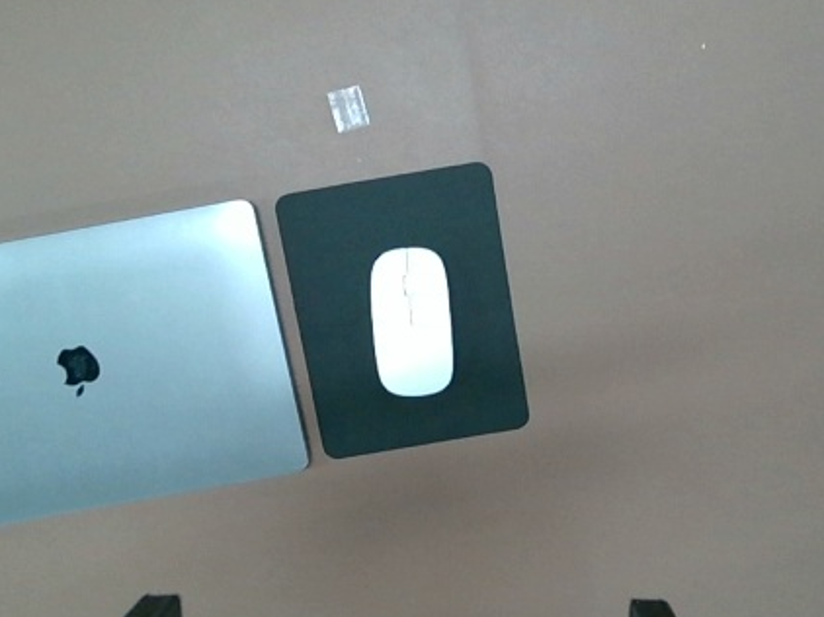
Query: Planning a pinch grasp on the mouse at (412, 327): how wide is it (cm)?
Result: 5.7 centimeters.
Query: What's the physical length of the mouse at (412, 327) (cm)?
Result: 11.3 centimeters.
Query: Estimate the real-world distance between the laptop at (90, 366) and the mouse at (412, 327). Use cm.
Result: 24.5 centimeters.
